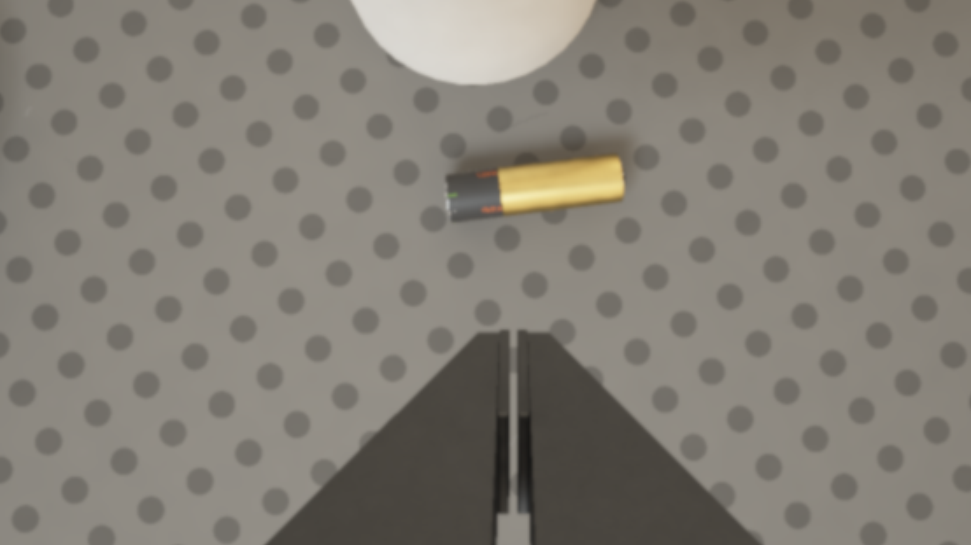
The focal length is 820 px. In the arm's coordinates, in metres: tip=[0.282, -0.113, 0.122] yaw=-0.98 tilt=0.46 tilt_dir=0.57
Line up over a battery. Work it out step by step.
Battery: pixel (535, 188)
Where the gripper would land: (510, 340)
Gap right in the picture ≈ 0.007 m
Gap up in the picture ≈ 0.043 m
Picture right, in the arm's axes = (cos(yaw), sin(yaw)) = (cos(-0.98), sin(-0.98)) = (0.557, -0.830)
Picture up, in the arm's axes = (-sin(yaw), cos(yaw)) = (0.830, 0.557)
Move = gap right × picture right + gap up × picture up = 0.007 × (0.557, -0.830) + 0.043 × (0.830, 0.557) = (0.040, 0.018) m
New position = tip + move = (0.282, -0.113) + (0.040, 0.018) = (0.322, -0.095) m
Distance to move = √(0.040² + 0.018²) = 0.044 m
Lined up to begin with (within 0.02 m)? 0.044 ≥ 0.02, so no
